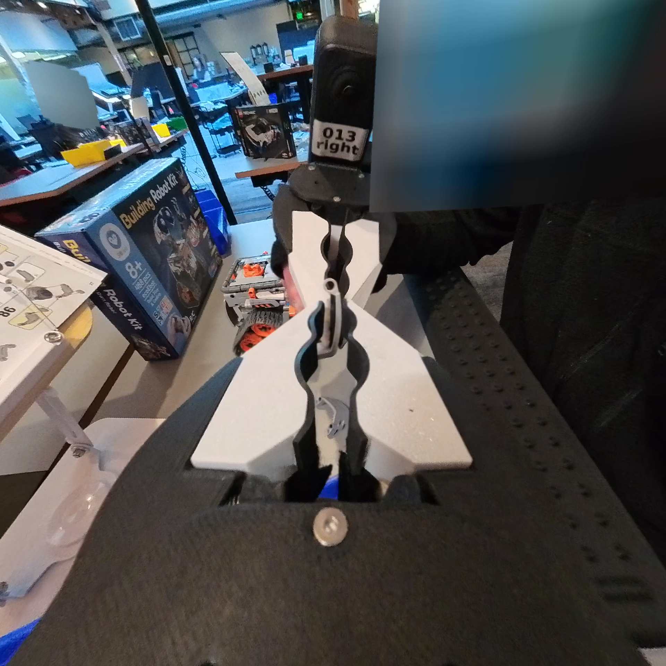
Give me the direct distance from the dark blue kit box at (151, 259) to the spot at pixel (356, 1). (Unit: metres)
3.973 metres
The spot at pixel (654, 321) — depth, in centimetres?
The spot at pixel (654, 321) sits about 21.6 centimetres away.
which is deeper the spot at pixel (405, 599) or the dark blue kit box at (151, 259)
Farther: the dark blue kit box at (151, 259)
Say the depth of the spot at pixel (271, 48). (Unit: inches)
Looks like 190.1 inches.
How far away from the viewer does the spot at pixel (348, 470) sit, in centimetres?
That's 29.6 centimetres.
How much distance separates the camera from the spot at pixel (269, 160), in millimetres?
The camera is 1730 millimetres from the spot at pixel (269, 160).
